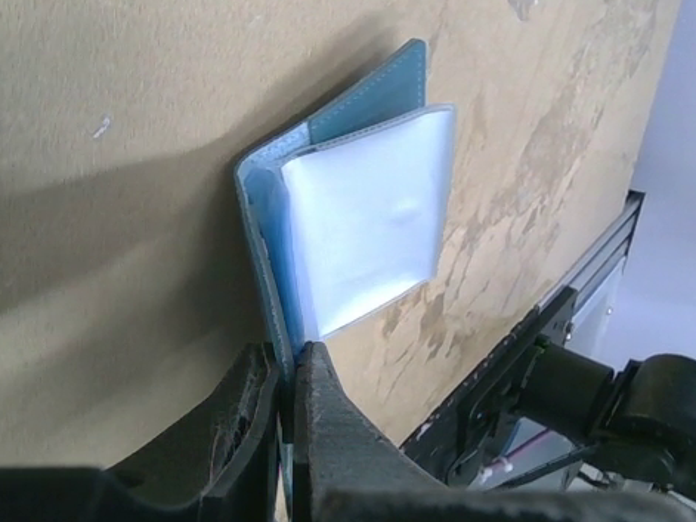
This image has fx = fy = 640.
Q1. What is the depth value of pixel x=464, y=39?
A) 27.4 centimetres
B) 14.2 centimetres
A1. A

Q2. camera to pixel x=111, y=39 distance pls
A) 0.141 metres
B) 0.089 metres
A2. A

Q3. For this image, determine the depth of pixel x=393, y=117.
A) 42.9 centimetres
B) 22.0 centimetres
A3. B

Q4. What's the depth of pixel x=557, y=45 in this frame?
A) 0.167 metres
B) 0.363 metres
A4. B

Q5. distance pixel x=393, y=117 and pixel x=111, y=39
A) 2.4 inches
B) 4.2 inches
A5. B

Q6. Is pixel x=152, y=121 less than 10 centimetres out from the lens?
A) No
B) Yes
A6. A

